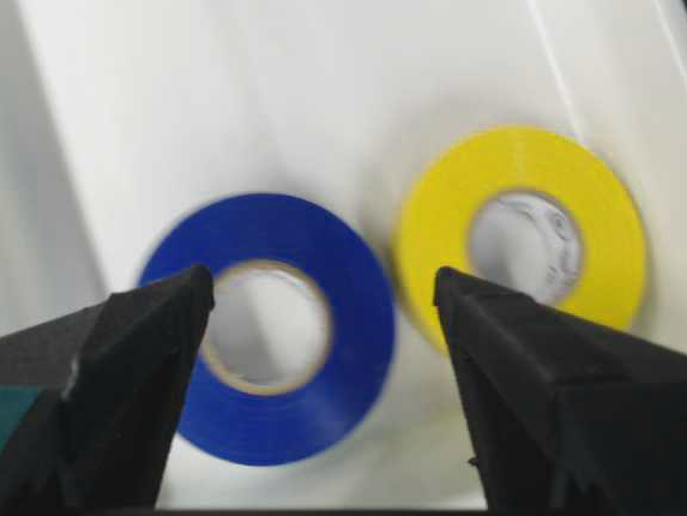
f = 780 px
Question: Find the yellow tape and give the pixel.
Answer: 524,237

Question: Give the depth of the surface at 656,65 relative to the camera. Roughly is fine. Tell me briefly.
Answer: Looks like 23 cm.

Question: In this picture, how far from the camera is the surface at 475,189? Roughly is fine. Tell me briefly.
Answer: Close to 23 cm.

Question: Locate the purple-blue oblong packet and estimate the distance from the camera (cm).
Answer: I can't tell, because I don't see any purple-blue oblong packet.

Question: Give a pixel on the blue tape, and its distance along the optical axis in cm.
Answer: 266,327, 22 cm

